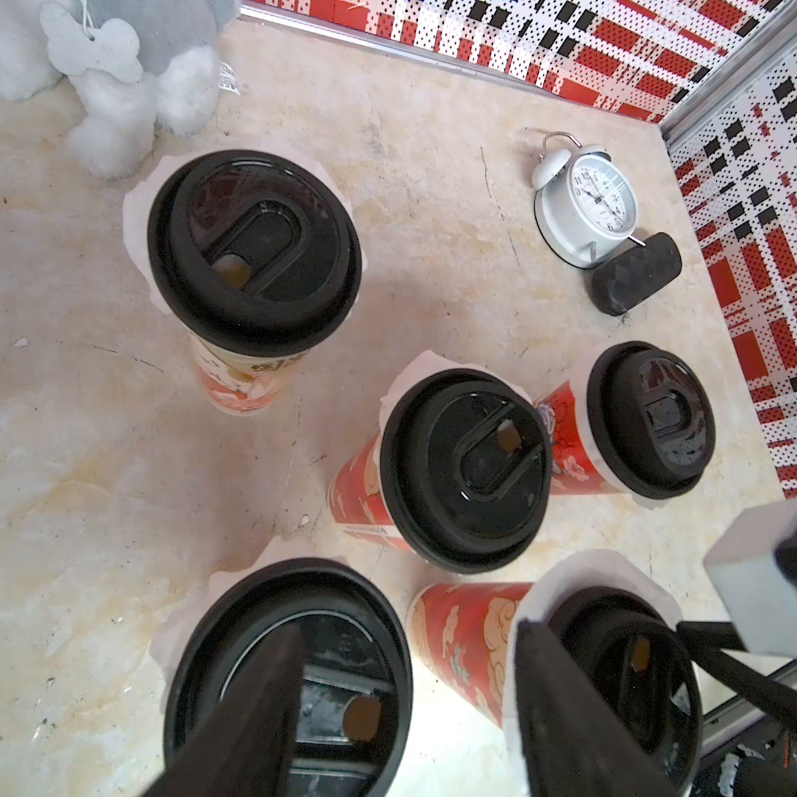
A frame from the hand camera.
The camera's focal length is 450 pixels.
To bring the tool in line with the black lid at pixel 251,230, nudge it left.
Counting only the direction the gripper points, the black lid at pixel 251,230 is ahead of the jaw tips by 5 inches.
